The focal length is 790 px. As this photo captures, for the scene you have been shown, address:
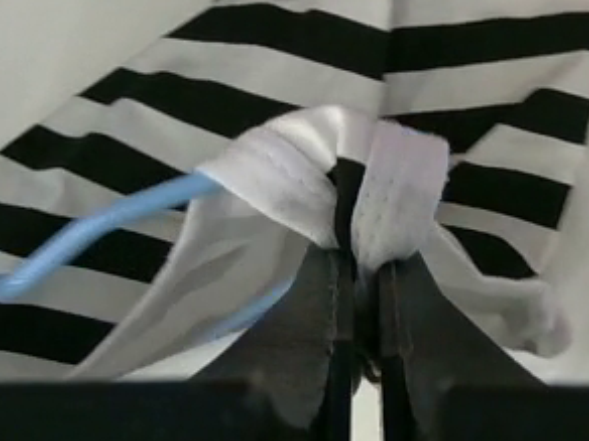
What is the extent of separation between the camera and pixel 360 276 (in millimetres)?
120

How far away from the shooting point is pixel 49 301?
33.3 centimetres

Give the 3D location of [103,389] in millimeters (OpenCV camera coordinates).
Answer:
(-8, 7, 37)

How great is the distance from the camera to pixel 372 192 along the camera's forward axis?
0.421 ft

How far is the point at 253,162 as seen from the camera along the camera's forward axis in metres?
0.14

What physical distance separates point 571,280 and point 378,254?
22.1cm

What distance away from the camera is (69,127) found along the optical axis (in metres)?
0.34

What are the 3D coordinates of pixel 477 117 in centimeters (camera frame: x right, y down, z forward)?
(7.8, -4.4, 33.2)

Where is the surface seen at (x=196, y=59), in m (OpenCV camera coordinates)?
(-0.040, -0.067, 0.327)

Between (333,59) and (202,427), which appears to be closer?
(202,427)

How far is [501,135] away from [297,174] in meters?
0.21

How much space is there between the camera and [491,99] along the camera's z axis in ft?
1.08

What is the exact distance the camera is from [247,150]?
0.465ft

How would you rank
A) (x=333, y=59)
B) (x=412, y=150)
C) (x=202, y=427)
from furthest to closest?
(x=333, y=59) → (x=412, y=150) → (x=202, y=427)

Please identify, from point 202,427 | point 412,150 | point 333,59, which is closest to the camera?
point 202,427

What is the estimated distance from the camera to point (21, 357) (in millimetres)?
328

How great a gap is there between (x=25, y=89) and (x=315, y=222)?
1.090 ft

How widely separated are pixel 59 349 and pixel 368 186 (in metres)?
0.23

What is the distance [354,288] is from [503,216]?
0.729 ft

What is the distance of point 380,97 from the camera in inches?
12.57

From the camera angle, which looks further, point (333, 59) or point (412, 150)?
point (333, 59)

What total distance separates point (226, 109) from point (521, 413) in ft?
0.95
